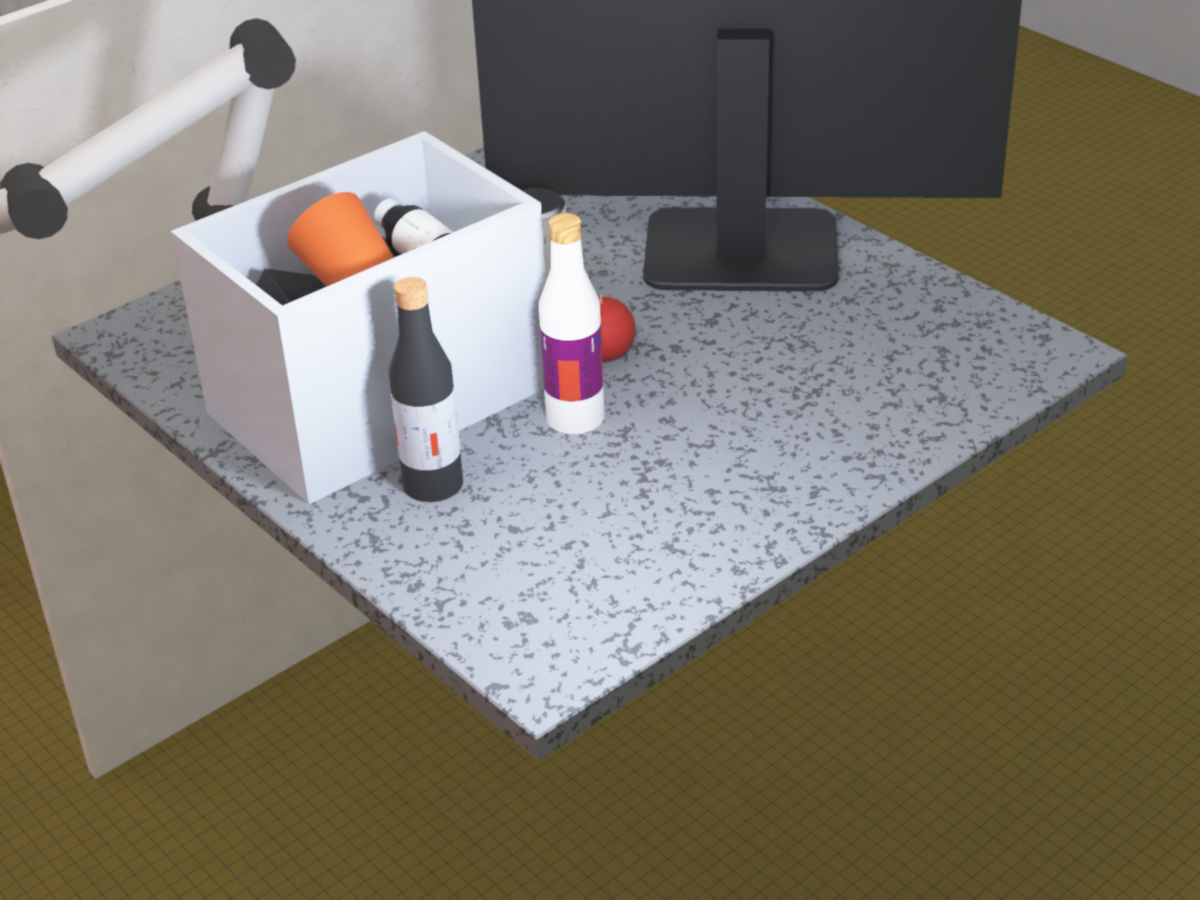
Find the distance between the cup @ (337,239) and the bottle @ (570,335). Reply in plain English.
Answer:
0.24 m or so.
Could you estimate how far the cup @ (337,239) is from the camera? Reply in plain English.
Answer:
It's 1.84 m away.
I need the actual distance from point (732,394) to the monitor @ (747,117), not the on-screen one. Reply in plain English.
Answer:
It's about 0.31 m.
which of point (54,399) and the bottle @ (570,335) does the camera see from farther away
Reply in plain English.
Answer:
Probably point (54,399).
Which of these is closer to the viewer: point (297,293) or point (957,219)? Reply in plain English.
Answer:
Point (297,293) is nearer the lens.
I'd like to know which is nearer the camera: point (266,390) or point (765,287). Reply in plain English.
Answer:
The closer one is point (266,390).
Taking 3 m as the threshold, is the monitor @ (747,117) beyond it from the camera? Write 1 for yes and 0 for no.
Answer:
0
